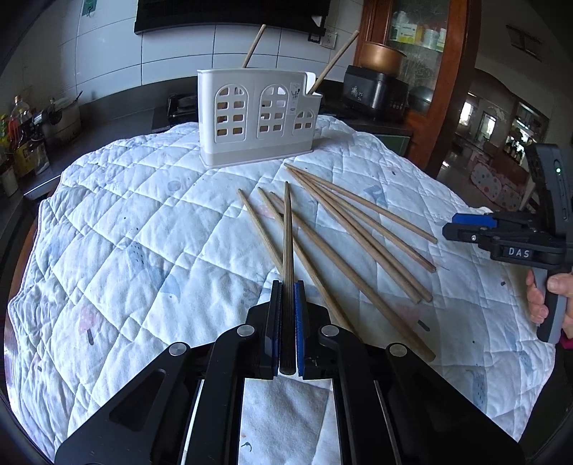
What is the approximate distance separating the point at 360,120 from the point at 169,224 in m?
0.84

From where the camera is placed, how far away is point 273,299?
3.85 inches

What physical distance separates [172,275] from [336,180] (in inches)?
9.91

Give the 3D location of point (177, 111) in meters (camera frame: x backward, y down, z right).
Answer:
(-0.584, -0.399, -0.369)

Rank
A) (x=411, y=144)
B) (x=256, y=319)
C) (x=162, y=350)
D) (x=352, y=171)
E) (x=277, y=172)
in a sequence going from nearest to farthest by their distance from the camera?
1. (x=256, y=319)
2. (x=162, y=350)
3. (x=277, y=172)
4. (x=352, y=171)
5. (x=411, y=144)

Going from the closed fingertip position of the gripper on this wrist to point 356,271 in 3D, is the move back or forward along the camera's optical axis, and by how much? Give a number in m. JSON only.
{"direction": "forward", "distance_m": 0.060}

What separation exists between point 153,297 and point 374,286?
0.19 meters

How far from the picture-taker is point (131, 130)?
0.50 metres

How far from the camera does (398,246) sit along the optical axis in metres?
0.22

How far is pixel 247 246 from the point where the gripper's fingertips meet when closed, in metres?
0.08

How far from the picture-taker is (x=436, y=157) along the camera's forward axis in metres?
0.95

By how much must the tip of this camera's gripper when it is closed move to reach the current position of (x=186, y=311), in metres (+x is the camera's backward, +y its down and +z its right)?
(-0.012, 0.024, -0.076)

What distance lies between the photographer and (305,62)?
3.064ft

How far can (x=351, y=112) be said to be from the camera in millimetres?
861

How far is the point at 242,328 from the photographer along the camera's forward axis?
78 mm

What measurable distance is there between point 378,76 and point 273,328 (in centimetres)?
104.8

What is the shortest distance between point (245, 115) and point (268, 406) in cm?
31.4

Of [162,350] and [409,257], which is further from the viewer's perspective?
[409,257]

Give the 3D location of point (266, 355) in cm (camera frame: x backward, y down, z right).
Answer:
(-6.8, 4.3, -0.8)

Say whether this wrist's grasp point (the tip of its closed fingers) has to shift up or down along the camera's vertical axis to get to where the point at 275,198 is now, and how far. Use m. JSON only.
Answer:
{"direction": "up", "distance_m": 0.073}

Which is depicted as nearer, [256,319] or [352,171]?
[256,319]

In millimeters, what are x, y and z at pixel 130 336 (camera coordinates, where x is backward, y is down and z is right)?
(-117, 77, -116)

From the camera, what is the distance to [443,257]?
0.22 meters

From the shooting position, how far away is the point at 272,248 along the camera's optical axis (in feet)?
0.64

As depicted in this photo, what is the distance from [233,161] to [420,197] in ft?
1.00

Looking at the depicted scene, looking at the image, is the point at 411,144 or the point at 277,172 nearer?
the point at 277,172

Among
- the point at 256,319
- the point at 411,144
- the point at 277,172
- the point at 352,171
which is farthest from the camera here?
the point at 411,144
